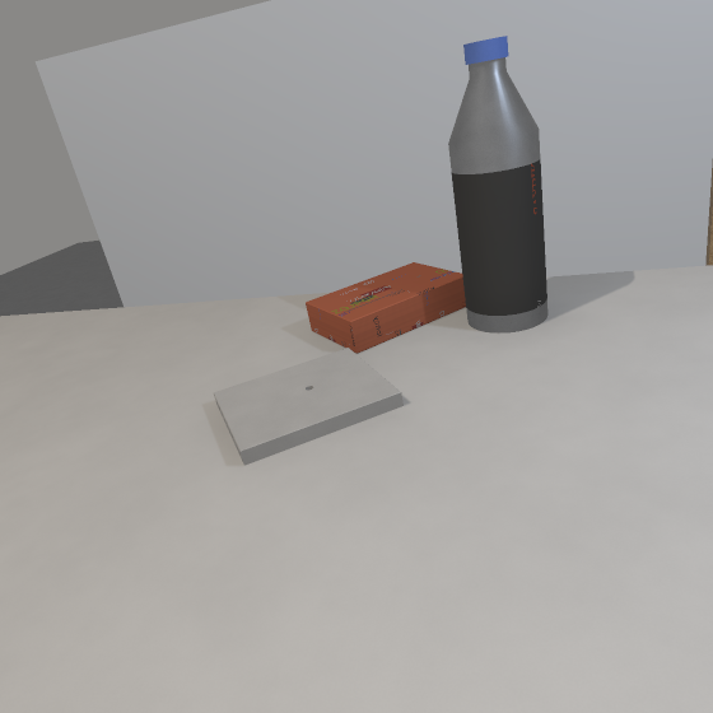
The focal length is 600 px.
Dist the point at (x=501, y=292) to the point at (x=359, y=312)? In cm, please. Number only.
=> 11
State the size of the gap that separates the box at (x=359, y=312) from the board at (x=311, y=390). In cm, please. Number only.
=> 1
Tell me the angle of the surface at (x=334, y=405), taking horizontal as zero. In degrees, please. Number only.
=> 0
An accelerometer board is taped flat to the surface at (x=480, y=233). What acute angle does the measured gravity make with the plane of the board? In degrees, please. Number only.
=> 0
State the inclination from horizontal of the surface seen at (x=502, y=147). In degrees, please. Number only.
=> 90
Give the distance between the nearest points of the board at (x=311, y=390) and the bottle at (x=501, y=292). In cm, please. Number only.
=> 10
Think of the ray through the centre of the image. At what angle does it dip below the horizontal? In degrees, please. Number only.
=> 24
